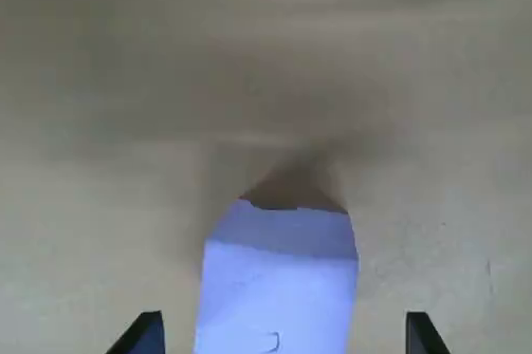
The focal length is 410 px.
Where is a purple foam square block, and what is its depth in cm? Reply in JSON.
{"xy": [280, 271], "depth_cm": 14.5}
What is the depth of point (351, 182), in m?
0.205
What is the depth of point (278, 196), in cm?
20.6
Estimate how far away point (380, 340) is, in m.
0.221
